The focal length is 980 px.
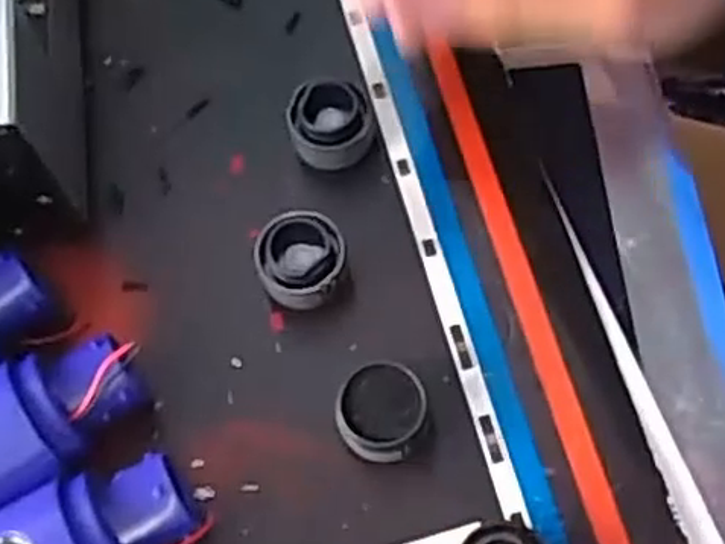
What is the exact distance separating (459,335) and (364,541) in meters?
0.07

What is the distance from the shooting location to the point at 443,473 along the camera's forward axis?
0.32 m

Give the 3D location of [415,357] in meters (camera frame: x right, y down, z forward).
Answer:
(0.018, 0.029, 0.333)

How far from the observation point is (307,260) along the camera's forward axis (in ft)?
1.09

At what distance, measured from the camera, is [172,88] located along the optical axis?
14.52 inches

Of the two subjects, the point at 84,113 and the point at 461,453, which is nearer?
the point at 461,453

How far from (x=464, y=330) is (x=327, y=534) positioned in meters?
0.08

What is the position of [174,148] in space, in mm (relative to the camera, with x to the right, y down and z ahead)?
(-69, -45, 361)

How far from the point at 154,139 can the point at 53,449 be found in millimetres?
123

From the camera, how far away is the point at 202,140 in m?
0.36

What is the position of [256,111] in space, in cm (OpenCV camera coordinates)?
(-3.9, -6.0, 36.6)

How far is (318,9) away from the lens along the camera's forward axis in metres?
0.38

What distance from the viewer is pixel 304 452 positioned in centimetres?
32.4

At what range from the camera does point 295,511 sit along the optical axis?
31.7 centimetres

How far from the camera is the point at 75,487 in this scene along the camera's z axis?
29.3 cm

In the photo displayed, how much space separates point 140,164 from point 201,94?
0.04 metres

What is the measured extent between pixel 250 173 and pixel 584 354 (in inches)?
5.35

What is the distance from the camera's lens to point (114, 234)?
0.35 m

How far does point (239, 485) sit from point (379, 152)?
12.7cm
